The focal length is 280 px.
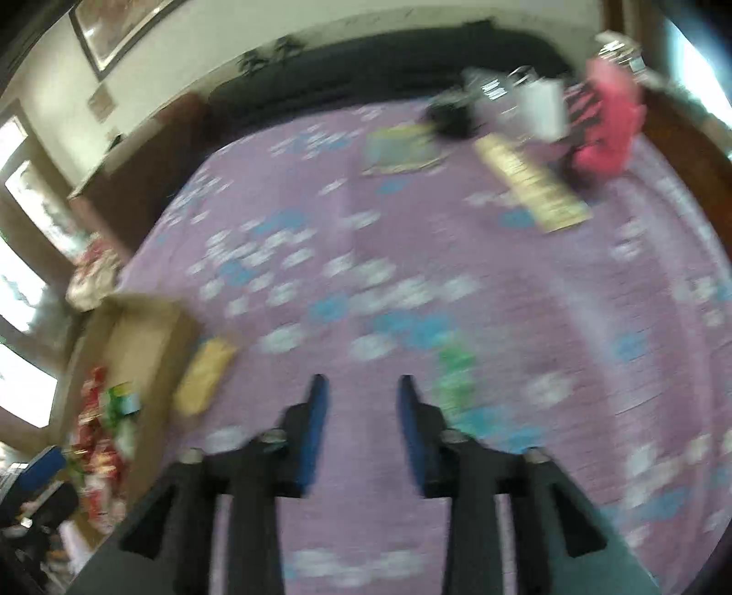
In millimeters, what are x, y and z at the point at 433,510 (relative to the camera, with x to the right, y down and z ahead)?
(41, 116, 129)

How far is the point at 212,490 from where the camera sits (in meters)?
0.059

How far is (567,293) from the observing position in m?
0.168

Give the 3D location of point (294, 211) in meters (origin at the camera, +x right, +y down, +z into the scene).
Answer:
(-0.076, -0.109, 0.291)

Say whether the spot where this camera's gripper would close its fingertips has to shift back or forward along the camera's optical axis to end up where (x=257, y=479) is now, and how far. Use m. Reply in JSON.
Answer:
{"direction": "back", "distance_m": 0.070}

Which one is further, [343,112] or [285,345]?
[343,112]

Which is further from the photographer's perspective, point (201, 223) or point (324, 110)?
point (324, 110)

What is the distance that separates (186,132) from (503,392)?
1725 mm

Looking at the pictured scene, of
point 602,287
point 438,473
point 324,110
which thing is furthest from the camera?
point 324,110

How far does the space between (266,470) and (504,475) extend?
6.5 cm

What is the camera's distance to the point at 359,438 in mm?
162

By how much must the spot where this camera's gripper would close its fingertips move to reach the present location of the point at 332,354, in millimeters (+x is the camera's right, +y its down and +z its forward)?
(-22, -6, 65)

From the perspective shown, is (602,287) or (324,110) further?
(324,110)

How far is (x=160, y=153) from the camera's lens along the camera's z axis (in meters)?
0.965

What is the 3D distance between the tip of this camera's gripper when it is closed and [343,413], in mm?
54

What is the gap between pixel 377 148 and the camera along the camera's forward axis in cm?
31.5

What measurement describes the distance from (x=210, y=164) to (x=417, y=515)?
624 mm

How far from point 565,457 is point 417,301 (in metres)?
0.150

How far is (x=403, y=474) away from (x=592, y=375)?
137mm

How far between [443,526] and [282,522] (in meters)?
0.102

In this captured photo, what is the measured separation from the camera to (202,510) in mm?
49

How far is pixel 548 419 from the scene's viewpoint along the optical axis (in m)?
0.137

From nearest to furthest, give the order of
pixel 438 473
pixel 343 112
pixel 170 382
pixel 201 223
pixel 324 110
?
pixel 438 473 < pixel 170 382 < pixel 201 223 < pixel 343 112 < pixel 324 110

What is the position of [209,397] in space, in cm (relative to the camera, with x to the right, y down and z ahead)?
(-12.5, 7.1, 19.7)

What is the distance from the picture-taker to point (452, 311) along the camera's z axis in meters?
0.189

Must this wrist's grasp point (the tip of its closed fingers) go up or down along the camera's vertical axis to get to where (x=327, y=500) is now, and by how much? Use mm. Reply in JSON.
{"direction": "down", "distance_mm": 82}

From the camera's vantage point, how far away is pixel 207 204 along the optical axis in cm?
37.1
